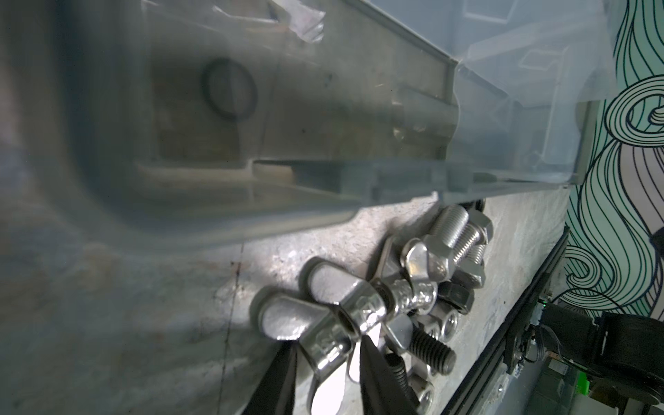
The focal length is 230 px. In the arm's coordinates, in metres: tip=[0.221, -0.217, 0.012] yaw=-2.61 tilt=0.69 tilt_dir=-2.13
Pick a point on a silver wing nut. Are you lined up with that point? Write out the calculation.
Silver wing nut: pixel (334, 334)
Going straight down, the gripper lands at: (325, 347)
Offset right in the picture ~ 0.001 m
Offset up in the picture ~ 0.006 m
Picture right, in the arm's axes = (cos(yaw), sin(yaw)) = (cos(-2.61), sin(-2.61)) = (-0.862, -0.507)
Picture up, in the arm's axes = (-sin(yaw), cos(yaw)) = (0.507, -0.862)
Move = offset right * picture right + offset up * picture up = 0.001 * (-0.862, -0.507) + 0.006 * (0.507, -0.862) = (0.002, -0.006) m
Target = tip + move = (0.221, -0.217) + (0.002, -0.006) = (0.223, -0.223) m
Length of the move = sqrt(0.002**2 + (-0.006)**2) = 0.006 m
Lined up (within 0.02 m)? 0.006 < 0.02, so yes
